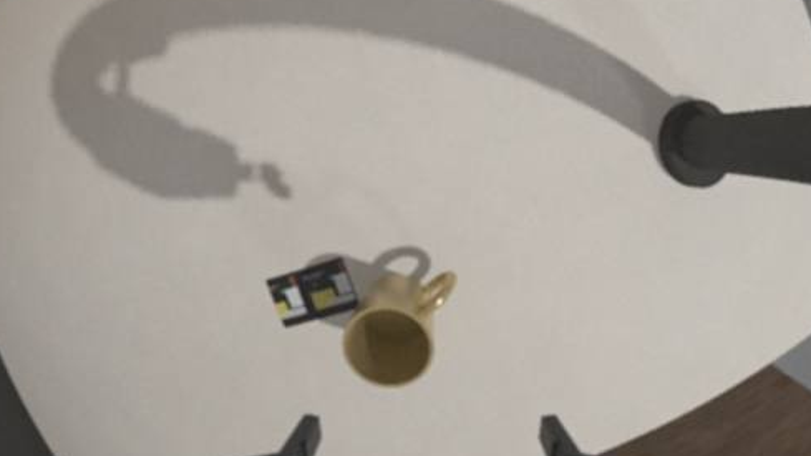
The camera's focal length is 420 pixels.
**I want to know the distance between the gripper fingertips and the mug. Give it in centimetres. No need to be exact. Digits only.**
26

**Distance the end effector must still advance to draw even with the card? Give it in centimetres. No need to be exact. Digits only.**
26

**Forward distance along the tool axis, fingertips to pixel column 659, row 380? Give it in centimetres. No need to be exact. Digits only.**
26

**On which side, left or right, of the fingers is the card?**
left

**In gripper-forward terms, how far away is pixel column 558, row 345 from the tips? Give it in centimetres. No need to be exact. Digits only.**
26

**whats the distance to pixel column 715, row 357 from the gripper fingers
Give it in centimetres. No need to be exact. Digits only.**
44

**If the gripper were to line up with pixel column 659, row 380, would it shift left or right?**
right

**Is the gripper to the left of pixel column 558, row 345 in the image?**
Yes.

